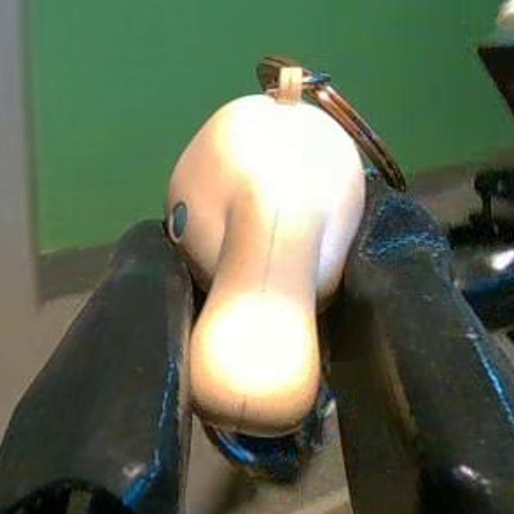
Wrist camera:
In reality, the white key fob is 0.9in wide.
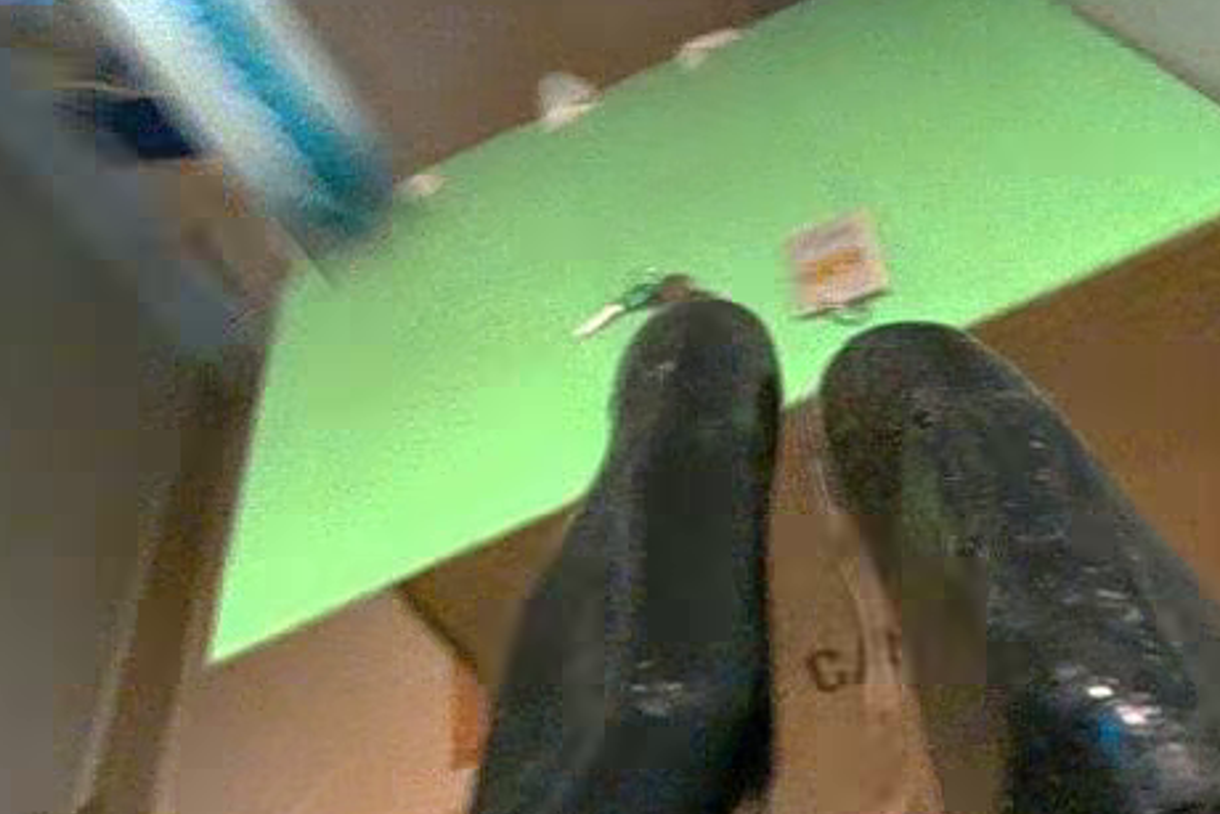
In reality, the small card is 2.0in wide.
